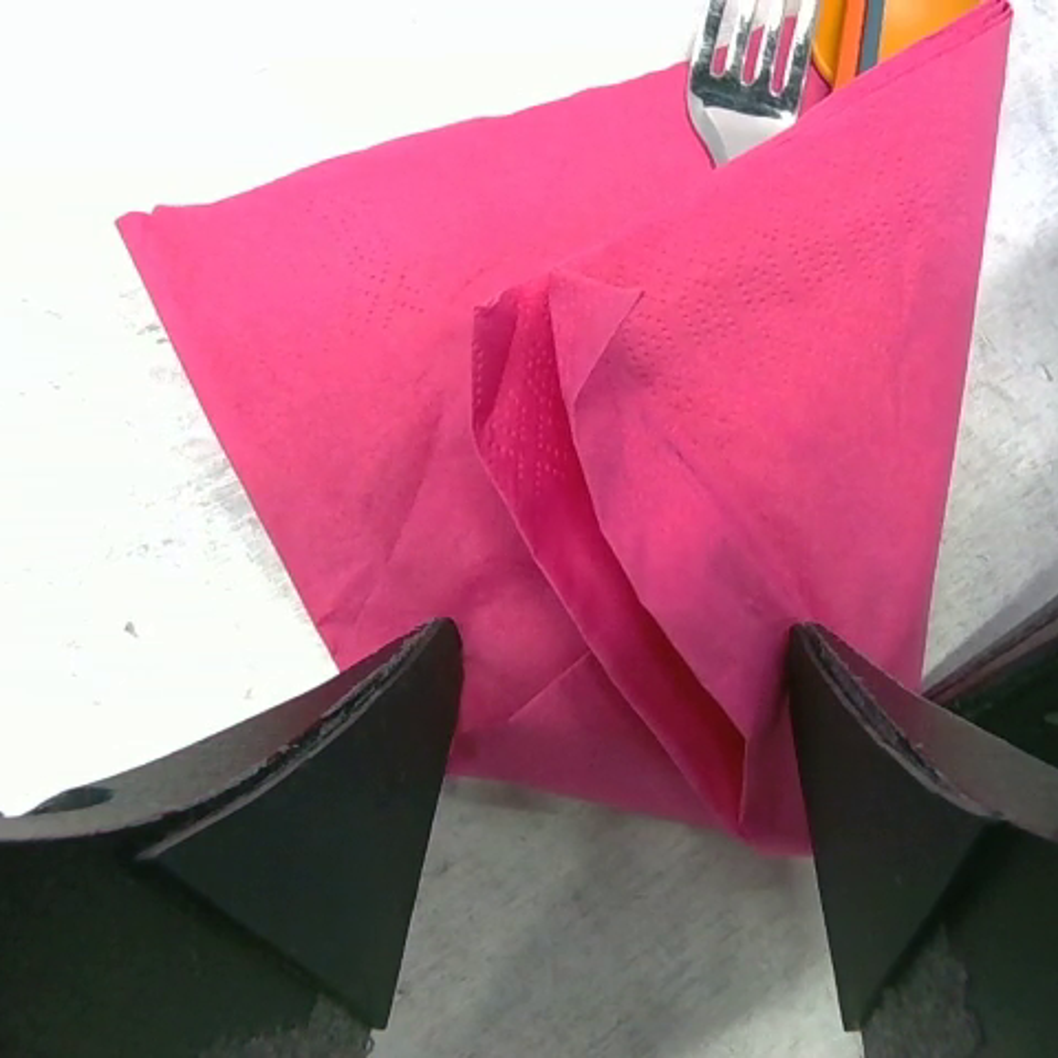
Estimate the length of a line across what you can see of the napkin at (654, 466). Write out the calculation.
Real span ~ 15.4 cm
Opposite edges: (559, 102), (753, 844)
Apparent span = sqrt((753 - 559)**2 + (844 - 102)**2) = 767 px
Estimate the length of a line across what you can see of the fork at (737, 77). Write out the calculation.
Real span ~ 2.6 cm
Opposite edges: (691, 71), (803, 87)
Apparent span = sqrt((803 - 691)**2 + (87 - 71)**2) = 113 px
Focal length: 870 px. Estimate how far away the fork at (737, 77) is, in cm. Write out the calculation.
Depth = focal length * real span / apparent span = 870 * 2.6 / 113 = 20.0 cm
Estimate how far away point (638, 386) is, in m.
0.149
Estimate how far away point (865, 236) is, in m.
0.161
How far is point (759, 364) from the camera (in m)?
0.155
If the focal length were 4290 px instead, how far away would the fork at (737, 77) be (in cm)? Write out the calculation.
Depth = focal length * real span / apparent span = 4290 * 2.6 / 113 = 98.7 cm
